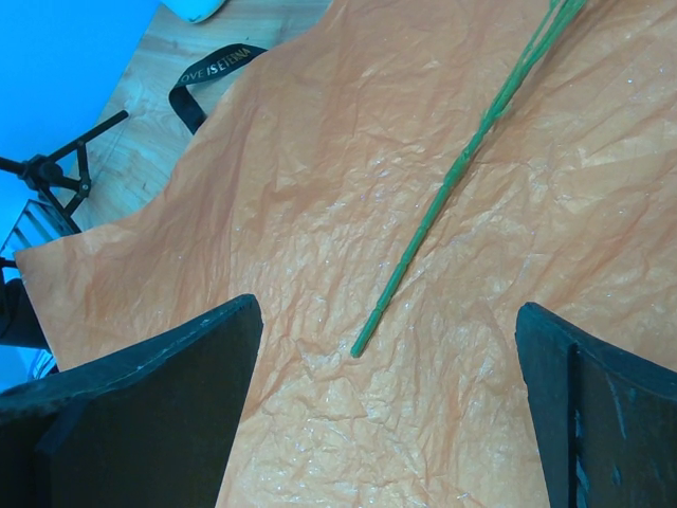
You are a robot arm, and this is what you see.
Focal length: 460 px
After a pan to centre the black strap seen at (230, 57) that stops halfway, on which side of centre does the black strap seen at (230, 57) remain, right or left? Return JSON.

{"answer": "left"}

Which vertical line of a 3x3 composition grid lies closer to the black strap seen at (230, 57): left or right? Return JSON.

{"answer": "left"}

